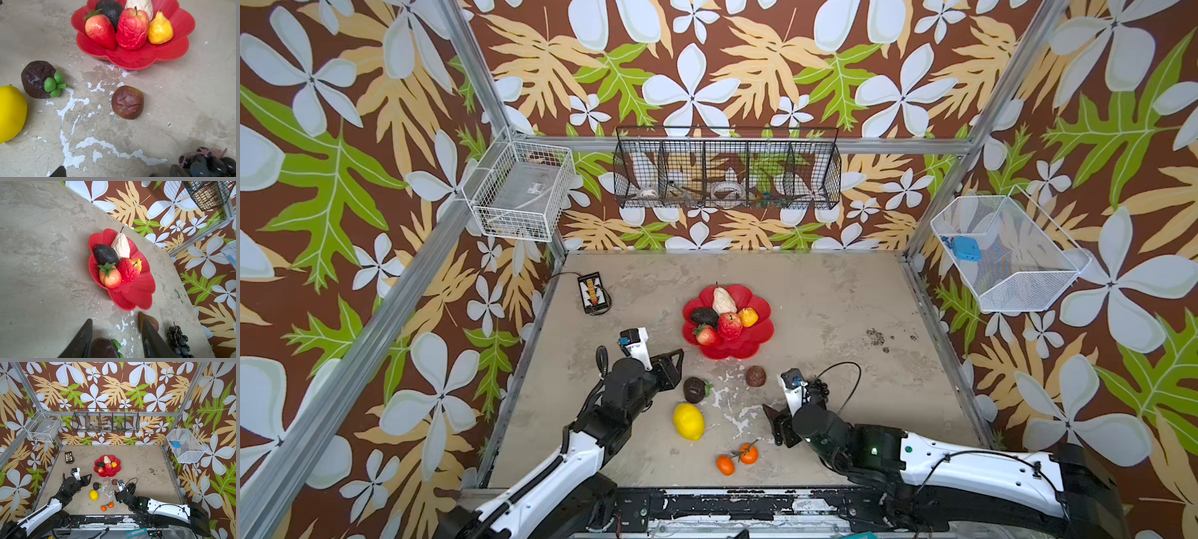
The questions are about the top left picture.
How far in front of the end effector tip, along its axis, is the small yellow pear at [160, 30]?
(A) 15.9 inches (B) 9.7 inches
B
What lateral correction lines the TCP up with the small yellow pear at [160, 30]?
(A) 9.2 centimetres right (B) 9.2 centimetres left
A
